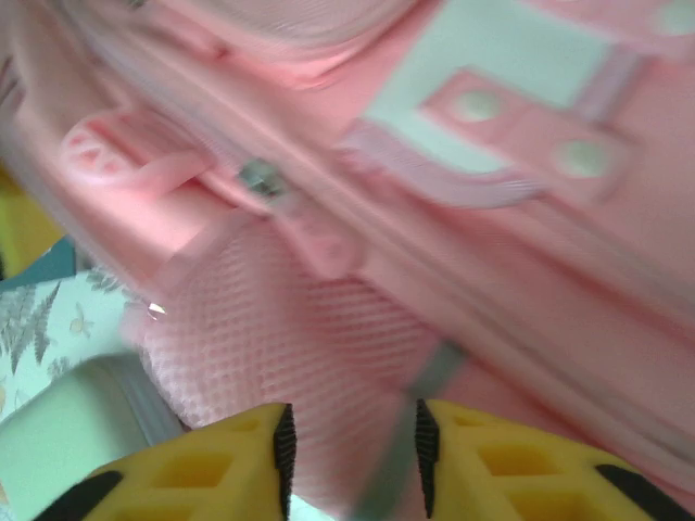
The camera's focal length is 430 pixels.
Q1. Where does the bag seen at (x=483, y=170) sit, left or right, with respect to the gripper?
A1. Right.

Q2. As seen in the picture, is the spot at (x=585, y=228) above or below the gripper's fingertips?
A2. Above.

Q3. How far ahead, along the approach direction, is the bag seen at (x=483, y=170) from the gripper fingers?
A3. Around 1.8 in.

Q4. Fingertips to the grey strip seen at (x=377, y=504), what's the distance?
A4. Around 0.9 in.

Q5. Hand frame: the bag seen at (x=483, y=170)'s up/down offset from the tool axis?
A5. 1.8 in up.

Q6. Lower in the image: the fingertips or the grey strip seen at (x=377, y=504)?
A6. The grey strip seen at (x=377, y=504).

